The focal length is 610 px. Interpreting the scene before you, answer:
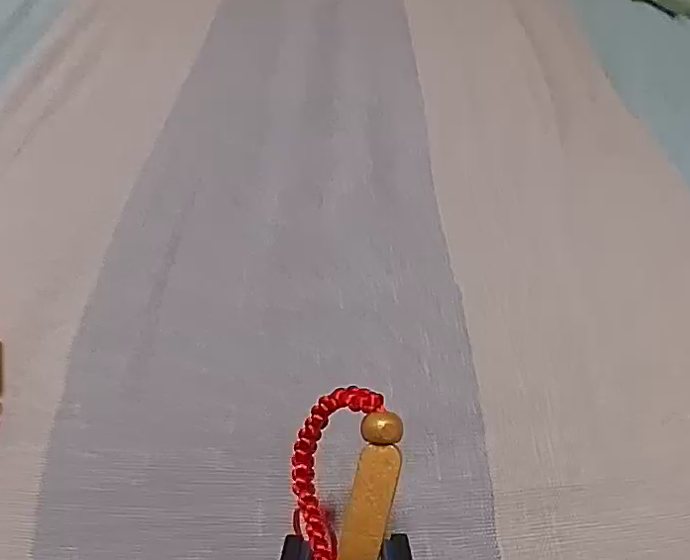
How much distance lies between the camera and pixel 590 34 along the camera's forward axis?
0.453 m

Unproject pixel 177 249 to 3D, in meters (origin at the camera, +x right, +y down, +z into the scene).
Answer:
(-0.071, -0.015, 0.255)

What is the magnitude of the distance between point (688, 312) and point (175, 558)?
0.745ft

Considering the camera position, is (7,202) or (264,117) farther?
(264,117)

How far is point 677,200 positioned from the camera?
29.4 cm

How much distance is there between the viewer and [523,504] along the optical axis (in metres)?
0.179

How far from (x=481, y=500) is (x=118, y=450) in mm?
122

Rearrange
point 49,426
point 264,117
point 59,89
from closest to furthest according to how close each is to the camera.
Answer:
point 49,426, point 264,117, point 59,89

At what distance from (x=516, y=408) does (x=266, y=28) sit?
0.339 m

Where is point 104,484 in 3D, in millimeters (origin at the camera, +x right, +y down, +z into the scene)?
(-80, 64, 181)

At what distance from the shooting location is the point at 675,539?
16.9 cm

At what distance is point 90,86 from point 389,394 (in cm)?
30.2

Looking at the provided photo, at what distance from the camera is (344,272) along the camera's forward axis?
246 millimetres

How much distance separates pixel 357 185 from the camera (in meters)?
0.287

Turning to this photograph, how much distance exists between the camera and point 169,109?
0.342 metres

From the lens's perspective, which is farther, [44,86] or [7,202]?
[44,86]

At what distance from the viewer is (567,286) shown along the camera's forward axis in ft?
0.802
